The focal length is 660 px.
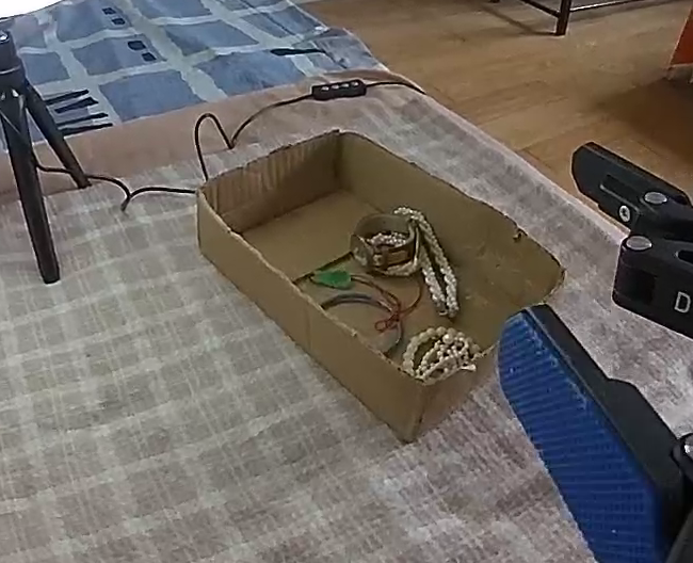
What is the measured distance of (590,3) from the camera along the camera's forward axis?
207.6cm

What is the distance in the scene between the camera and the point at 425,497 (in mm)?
395

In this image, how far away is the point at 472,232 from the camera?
1.751 ft

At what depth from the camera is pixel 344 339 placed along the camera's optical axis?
0.42 meters

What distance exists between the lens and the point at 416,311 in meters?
0.50

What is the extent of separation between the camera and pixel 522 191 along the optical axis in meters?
0.63

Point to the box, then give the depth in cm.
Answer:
(305, 310), 43.8 cm

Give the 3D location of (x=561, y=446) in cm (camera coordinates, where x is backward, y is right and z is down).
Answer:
(-10.2, 3.6, 2.8)

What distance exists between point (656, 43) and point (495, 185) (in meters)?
1.67

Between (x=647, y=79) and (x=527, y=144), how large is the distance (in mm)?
611

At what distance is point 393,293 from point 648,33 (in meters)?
1.93

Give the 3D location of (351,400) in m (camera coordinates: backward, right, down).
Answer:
(-0.444, 0.005, 0.081)

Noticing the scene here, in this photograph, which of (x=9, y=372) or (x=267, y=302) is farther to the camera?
(x=267, y=302)

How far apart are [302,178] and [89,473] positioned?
1.058ft

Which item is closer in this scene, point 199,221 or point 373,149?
point 199,221

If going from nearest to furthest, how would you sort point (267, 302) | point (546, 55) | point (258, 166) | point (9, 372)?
1. point (9, 372)
2. point (267, 302)
3. point (258, 166)
4. point (546, 55)

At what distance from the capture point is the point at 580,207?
61.2cm

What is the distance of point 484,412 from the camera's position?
44.6 centimetres
